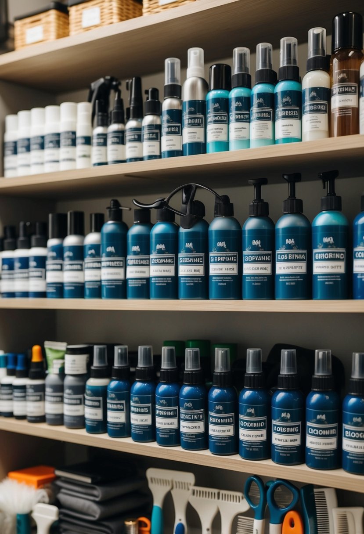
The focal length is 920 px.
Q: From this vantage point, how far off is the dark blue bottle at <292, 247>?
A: 1.52 m.
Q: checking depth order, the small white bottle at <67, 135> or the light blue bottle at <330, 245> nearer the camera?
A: The light blue bottle.
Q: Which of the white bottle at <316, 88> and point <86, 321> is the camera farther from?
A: Point <86, 321>.
